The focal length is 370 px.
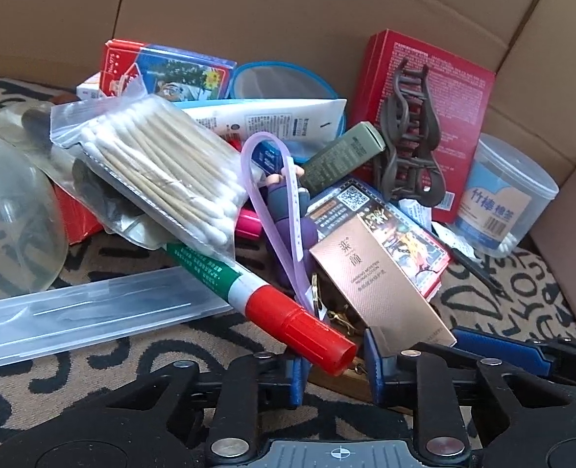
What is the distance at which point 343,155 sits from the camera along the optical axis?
22.6 centimetres

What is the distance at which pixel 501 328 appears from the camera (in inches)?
8.65

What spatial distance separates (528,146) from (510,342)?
26.0 cm

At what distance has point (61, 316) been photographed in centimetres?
12.8

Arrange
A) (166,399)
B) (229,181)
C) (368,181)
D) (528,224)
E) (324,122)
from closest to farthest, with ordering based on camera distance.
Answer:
(166,399)
(229,181)
(324,122)
(368,181)
(528,224)

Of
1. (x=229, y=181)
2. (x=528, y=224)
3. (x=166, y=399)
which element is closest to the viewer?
(x=166, y=399)

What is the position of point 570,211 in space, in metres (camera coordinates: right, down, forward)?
(0.299, -0.029, 0.306)

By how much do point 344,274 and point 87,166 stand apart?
0.128 meters

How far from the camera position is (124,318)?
142 millimetres

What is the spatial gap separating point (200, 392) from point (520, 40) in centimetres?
35.4

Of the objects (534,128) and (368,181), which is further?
(534,128)

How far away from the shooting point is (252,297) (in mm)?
133

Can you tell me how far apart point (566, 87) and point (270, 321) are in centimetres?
35.7

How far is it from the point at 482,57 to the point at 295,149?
196 millimetres

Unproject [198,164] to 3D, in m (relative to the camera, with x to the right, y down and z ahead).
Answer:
(-0.041, -0.031, 0.159)

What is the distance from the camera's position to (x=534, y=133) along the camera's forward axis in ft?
0.979

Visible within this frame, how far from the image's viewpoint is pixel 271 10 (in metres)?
0.254

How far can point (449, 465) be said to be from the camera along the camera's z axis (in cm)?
5.2

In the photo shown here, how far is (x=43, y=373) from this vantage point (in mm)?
113

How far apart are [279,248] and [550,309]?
10.43 inches

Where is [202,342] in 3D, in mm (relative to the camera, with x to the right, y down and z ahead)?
(-38, 47, 153)

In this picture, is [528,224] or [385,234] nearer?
[385,234]

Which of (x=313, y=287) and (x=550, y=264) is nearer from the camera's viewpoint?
(x=313, y=287)
